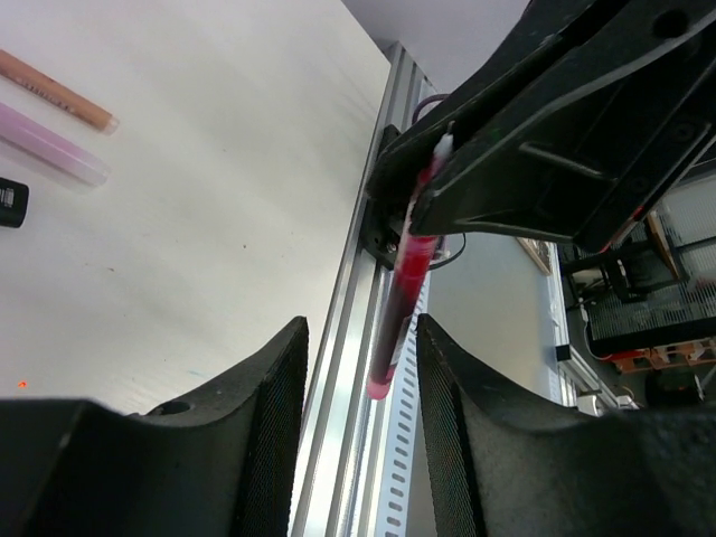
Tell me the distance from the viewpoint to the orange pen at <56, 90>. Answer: 247 mm
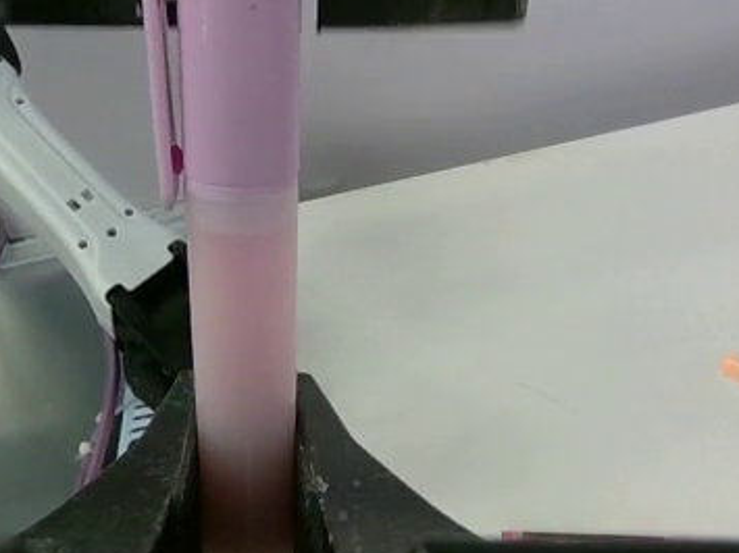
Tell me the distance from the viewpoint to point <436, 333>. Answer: 597 mm
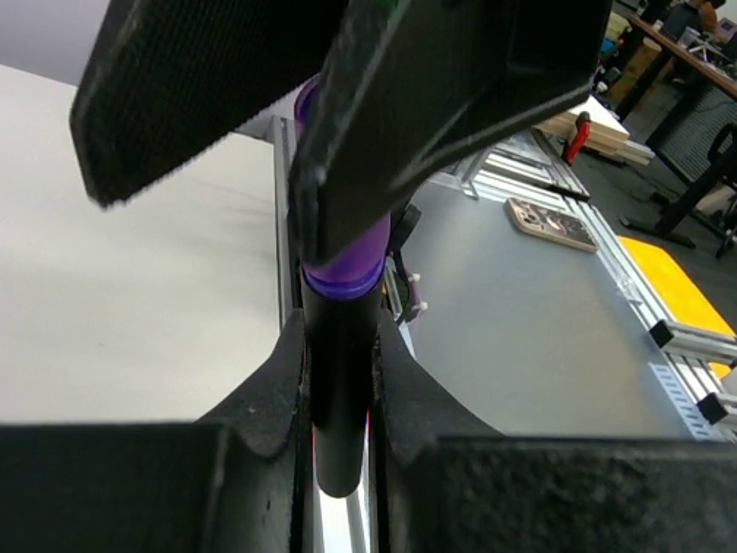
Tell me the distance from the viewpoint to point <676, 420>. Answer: 653 mm
